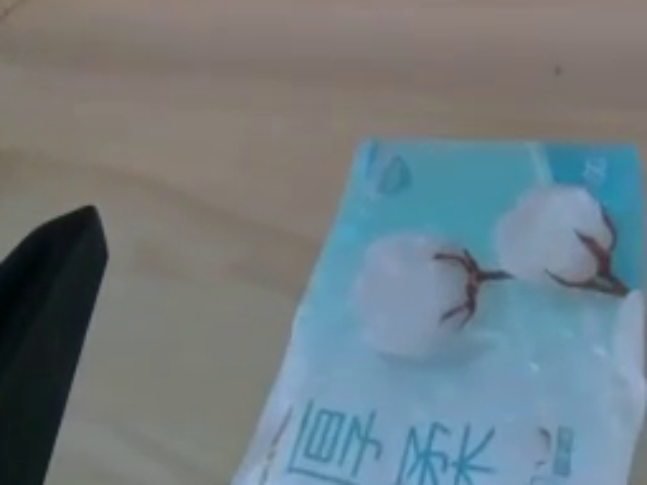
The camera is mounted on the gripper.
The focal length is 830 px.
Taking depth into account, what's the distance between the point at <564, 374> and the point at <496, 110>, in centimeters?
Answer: about 19.0 cm
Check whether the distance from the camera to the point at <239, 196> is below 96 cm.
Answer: yes
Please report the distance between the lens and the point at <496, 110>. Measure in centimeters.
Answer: about 39.1 cm
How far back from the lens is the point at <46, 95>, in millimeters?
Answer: about 512 mm
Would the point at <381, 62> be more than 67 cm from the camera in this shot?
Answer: no
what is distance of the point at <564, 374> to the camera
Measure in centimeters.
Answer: about 23.0 cm
